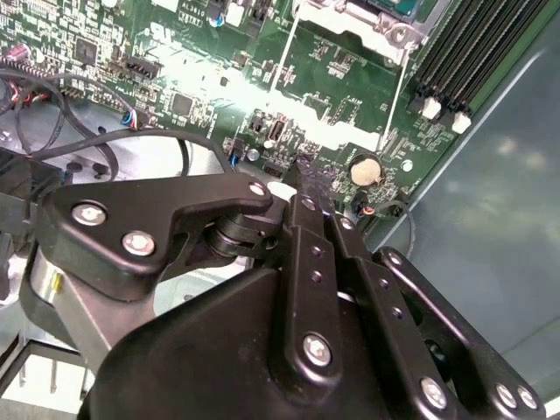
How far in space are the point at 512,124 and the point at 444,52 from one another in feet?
0.179

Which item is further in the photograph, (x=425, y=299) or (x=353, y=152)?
(x=353, y=152)

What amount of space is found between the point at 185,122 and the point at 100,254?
166mm

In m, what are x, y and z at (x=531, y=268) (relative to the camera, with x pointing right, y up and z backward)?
(0.189, -0.045, -0.256)

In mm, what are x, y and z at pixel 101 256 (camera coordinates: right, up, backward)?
(-33, -9, -65)

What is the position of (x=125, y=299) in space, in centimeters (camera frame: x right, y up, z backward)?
(-3.1, -1.8, -6.9)

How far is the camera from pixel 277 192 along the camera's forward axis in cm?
14.1

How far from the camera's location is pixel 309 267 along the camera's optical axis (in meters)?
0.085

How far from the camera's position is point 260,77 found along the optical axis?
0.199m

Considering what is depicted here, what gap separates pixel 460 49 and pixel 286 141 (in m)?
0.108

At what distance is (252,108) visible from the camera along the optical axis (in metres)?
0.210

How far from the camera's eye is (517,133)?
0.192 m

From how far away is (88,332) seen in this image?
65mm

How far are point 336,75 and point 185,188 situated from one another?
0.444ft

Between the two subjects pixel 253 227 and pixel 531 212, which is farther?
pixel 531 212

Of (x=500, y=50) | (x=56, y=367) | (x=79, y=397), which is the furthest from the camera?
(x=79, y=397)

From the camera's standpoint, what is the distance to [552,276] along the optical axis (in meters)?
0.260

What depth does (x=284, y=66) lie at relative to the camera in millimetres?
195

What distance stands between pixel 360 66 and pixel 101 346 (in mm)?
185

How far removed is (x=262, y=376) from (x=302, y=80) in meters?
0.173

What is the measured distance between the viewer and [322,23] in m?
0.176

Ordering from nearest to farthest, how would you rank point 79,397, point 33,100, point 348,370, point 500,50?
point 348,370 < point 500,50 < point 33,100 < point 79,397
